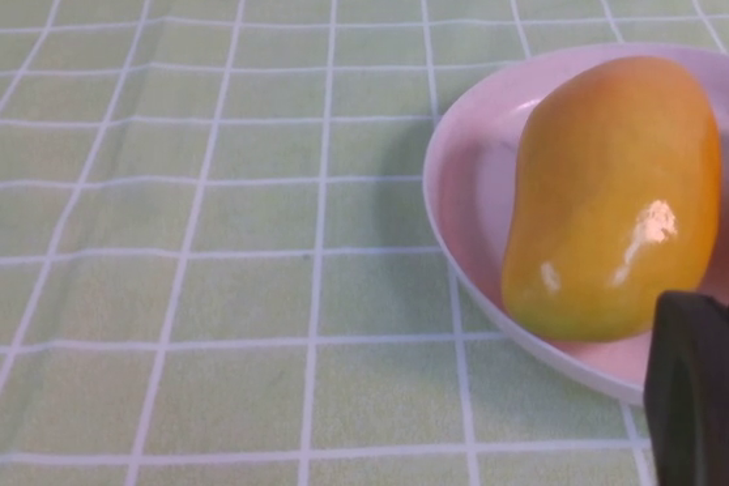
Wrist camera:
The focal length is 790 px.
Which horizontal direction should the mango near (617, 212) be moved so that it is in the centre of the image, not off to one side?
left

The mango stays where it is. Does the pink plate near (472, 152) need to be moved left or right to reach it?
right

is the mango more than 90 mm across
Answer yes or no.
no

